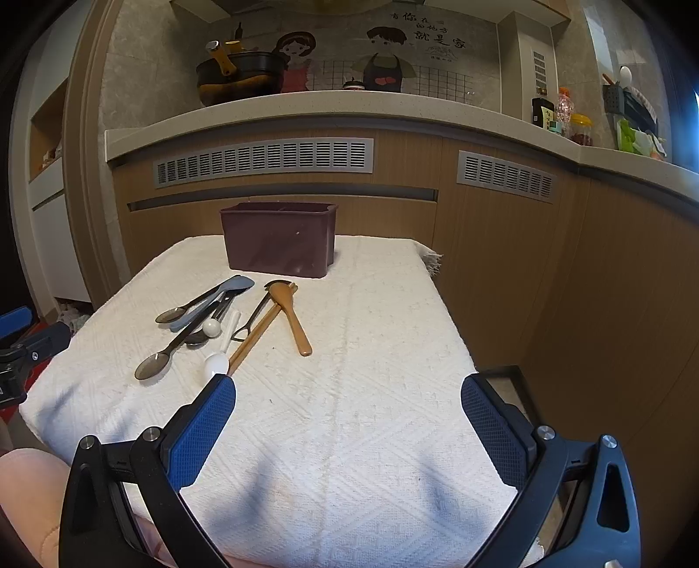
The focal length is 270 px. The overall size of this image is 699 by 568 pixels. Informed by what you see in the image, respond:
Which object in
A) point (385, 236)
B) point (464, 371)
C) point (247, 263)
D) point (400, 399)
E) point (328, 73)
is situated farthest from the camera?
point (328, 73)

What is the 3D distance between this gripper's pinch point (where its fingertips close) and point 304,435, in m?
0.096

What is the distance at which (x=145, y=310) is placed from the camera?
0.318m

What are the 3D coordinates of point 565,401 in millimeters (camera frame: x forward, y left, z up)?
(530, -615, -297)

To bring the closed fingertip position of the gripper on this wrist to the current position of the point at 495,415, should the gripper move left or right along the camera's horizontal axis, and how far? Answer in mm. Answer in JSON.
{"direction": "right", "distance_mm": 50}

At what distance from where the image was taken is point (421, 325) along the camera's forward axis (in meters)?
0.317

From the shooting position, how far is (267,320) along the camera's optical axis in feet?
1.016

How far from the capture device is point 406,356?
26.9 cm

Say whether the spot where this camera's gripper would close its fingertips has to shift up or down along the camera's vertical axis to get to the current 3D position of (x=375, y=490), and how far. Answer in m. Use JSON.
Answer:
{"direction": "down", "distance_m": 0.094}

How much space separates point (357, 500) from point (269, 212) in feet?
1.209

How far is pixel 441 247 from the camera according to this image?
62.0 centimetres

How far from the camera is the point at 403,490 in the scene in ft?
0.479

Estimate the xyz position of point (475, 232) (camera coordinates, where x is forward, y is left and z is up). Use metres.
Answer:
(0.593, -0.312, 0.157)

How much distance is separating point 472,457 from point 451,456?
1.8 cm

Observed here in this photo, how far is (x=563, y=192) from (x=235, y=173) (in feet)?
2.779

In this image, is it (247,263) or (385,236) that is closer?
(247,263)

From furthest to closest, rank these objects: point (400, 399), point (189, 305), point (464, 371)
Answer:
point (189, 305) > point (464, 371) > point (400, 399)

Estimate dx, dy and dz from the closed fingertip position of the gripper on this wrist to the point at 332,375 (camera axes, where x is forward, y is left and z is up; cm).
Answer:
(11.5, 1.5, -3.7)

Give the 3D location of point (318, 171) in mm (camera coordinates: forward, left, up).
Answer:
(550, 66, 277)

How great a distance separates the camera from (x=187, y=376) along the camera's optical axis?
0.227 m

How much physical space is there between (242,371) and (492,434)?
0.226m

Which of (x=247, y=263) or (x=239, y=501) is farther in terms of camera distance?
(x=247, y=263)

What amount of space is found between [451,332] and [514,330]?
1.923 feet

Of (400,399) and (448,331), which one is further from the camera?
(448,331)

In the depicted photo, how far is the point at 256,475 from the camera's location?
151mm

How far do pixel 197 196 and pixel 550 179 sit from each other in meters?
0.922

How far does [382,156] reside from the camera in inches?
20.75
